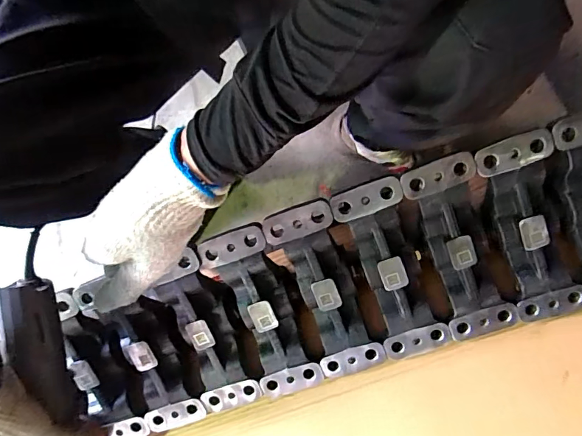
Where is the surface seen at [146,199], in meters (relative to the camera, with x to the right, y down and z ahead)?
(-0.098, -0.012, 0.293)

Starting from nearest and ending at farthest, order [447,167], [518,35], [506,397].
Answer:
[518,35] < [447,167] < [506,397]

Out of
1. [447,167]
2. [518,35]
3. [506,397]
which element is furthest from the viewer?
[506,397]

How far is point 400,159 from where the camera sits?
0.661 metres

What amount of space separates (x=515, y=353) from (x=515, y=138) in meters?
0.280

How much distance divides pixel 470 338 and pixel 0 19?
23.32 inches

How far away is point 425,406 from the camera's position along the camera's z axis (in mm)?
542

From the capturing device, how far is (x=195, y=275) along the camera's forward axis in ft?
1.687

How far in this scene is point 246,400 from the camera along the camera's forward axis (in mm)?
550

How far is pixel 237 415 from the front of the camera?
570 mm

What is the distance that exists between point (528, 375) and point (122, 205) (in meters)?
0.520

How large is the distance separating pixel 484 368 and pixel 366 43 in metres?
0.470

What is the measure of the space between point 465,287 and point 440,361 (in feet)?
0.386

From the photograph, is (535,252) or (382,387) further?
(382,387)

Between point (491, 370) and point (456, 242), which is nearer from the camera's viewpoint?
point (456, 242)

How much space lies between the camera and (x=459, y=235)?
0.487m

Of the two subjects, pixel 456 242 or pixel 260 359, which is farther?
pixel 260 359

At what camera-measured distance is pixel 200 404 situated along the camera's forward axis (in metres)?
0.560

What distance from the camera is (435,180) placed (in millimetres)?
473

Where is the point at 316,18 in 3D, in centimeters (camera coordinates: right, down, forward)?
(1.5, -12.0, 25.3)

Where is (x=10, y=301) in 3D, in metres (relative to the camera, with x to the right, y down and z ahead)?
(-0.280, 0.084, 0.435)

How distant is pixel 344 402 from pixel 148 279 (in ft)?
1.142

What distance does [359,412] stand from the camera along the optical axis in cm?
55.4
